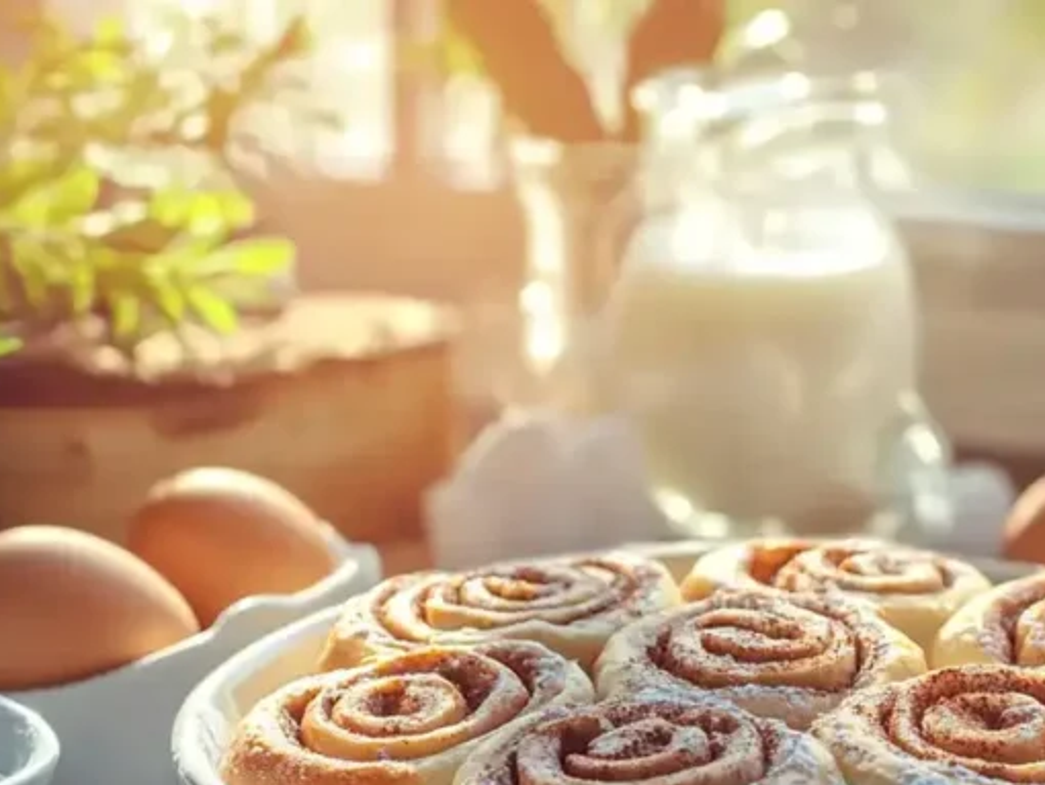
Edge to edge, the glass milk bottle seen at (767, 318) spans 0.09m.
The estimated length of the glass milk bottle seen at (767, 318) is 0.13m.
